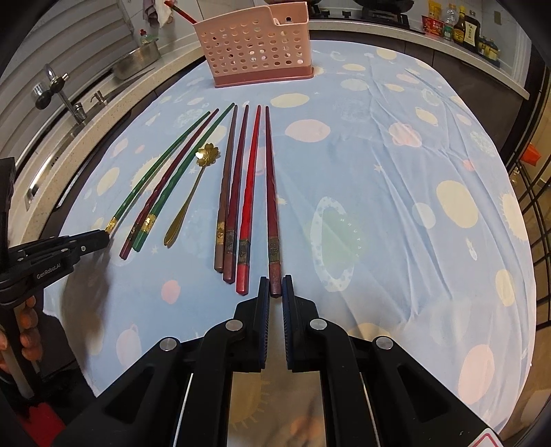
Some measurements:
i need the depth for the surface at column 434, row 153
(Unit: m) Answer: 0.172 m from the camera.
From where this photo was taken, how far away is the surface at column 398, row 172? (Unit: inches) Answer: Depth: 6.5 in.
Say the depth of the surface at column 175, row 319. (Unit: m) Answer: The depth is 0.136 m.
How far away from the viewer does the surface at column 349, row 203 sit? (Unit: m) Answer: That's 0.159 m.
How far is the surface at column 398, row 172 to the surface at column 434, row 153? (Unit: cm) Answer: Looks like 6.6 cm.
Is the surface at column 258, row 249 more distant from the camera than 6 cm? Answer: Yes
